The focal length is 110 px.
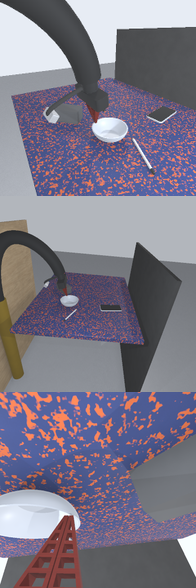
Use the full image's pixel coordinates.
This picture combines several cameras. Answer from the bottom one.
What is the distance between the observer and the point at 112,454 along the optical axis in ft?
0.405

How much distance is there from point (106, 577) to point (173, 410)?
2.143 ft

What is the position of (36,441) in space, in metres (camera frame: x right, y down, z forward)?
(-0.056, -0.044, 0.103)

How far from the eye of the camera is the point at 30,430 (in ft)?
0.311

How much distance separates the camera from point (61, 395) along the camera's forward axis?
79 millimetres

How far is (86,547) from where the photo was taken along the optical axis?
0.515 metres

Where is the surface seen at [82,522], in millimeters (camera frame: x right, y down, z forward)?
(-38, 77, 271)

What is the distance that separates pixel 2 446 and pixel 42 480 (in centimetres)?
5.1

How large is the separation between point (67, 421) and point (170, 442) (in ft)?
0.341

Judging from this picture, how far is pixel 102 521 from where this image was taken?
28.4cm

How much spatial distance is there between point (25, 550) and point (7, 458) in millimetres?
452

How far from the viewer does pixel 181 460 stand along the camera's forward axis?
0.112 metres

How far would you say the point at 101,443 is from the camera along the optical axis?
0.112 metres

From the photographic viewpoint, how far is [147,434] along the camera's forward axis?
109mm
